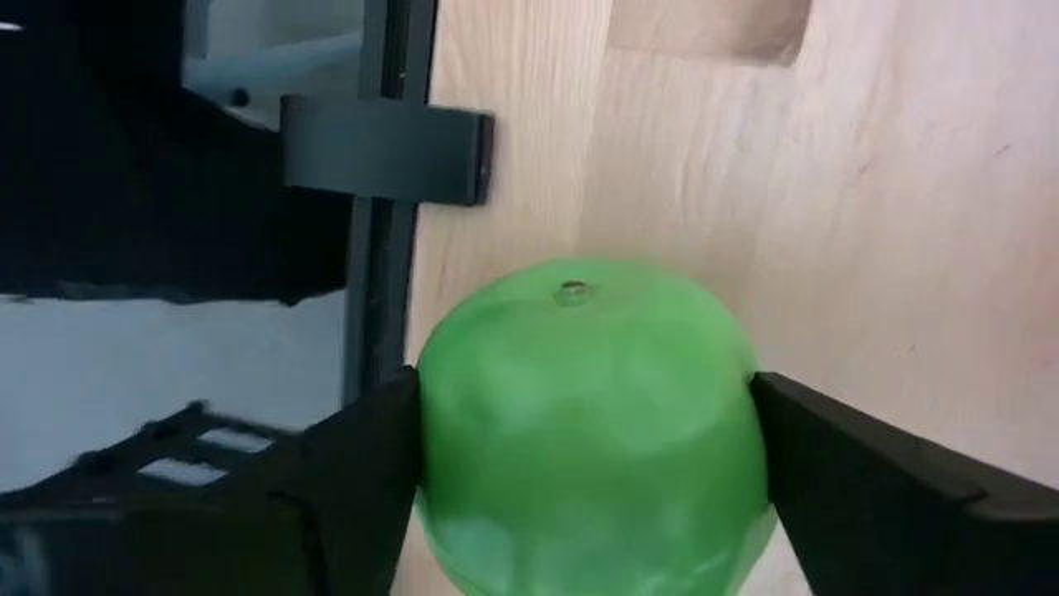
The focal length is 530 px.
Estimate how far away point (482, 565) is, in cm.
8.6
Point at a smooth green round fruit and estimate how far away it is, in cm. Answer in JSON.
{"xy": [593, 495], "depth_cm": 8.1}
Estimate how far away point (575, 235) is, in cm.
11.0
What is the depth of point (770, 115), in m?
0.10
